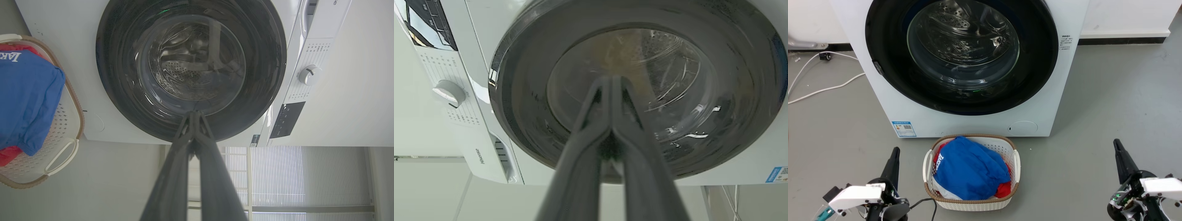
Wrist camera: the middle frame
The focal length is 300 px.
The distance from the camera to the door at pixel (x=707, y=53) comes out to 45.5 centimetres.
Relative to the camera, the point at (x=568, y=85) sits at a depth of 56.0 centimetres.
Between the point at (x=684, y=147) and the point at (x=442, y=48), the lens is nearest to the point at (x=442, y=48).
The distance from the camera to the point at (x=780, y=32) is 43.8 centimetres.
